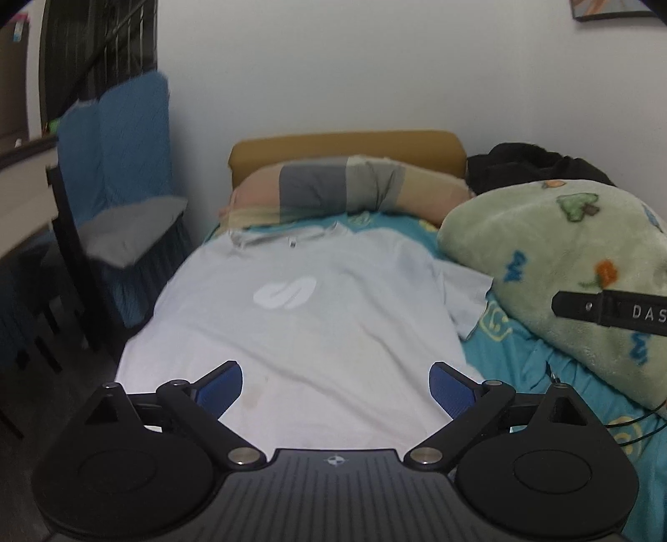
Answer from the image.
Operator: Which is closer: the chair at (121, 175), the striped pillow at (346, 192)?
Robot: Looks like the striped pillow.
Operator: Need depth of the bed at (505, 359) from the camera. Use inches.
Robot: Estimated at 13 inches.
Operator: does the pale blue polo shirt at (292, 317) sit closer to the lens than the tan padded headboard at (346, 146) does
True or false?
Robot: true
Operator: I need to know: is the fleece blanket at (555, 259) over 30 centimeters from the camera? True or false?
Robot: true
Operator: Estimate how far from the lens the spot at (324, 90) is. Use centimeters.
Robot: Maybe 95 centimeters.
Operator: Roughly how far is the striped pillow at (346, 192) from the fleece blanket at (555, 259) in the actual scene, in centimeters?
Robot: They're about 49 centimeters apart.
